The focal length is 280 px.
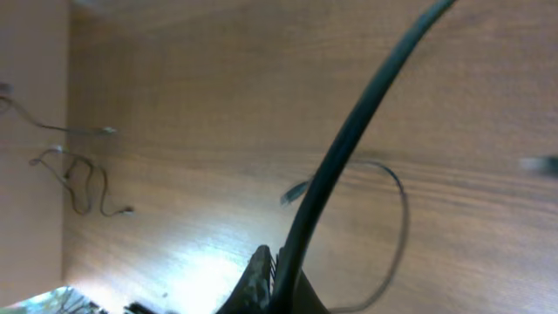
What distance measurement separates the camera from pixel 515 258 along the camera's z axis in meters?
0.275

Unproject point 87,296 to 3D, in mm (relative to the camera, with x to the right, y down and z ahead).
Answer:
(-487, 363, 722)

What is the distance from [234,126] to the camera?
46.4cm

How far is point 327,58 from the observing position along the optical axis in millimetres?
380

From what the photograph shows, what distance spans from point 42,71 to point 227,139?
63.2cm

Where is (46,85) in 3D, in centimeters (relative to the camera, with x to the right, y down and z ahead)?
(-61.4, -18.8, 74.8)

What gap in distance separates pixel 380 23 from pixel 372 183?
19.6 centimetres

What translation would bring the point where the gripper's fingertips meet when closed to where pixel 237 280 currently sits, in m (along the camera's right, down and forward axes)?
(-0.063, 0.167, 0.364)

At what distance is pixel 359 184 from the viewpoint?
0.356 m

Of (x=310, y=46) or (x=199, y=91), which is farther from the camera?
(x=199, y=91)

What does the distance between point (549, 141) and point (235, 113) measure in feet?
1.259

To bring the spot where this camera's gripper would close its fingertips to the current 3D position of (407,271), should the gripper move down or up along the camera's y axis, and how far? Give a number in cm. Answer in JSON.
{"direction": "down", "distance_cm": 9.9}

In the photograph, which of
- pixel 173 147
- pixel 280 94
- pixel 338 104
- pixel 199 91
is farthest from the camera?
pixel 173 147

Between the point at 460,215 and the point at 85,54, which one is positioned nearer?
the point at 460,215

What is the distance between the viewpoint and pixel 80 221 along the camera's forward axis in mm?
743

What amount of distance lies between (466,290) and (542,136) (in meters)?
0.171

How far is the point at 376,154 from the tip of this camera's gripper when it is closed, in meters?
0.281

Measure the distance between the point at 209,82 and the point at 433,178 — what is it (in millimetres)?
377

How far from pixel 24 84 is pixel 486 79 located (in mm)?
960

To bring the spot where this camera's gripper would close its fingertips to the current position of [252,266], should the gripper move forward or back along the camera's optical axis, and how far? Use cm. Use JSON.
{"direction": "back", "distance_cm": 1.8}

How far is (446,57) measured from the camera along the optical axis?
1.006ft

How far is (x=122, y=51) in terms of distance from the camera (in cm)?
64.3

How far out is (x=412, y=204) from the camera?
32.3cm

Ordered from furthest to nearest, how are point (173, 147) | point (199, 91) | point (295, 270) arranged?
point (173, 147) > point (199, 91) > point (295, 270)

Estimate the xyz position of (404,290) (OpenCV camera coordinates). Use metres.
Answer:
(0.150, 0.156, 0.327)

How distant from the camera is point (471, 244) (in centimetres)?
29.3

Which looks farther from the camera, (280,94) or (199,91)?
(199,91)
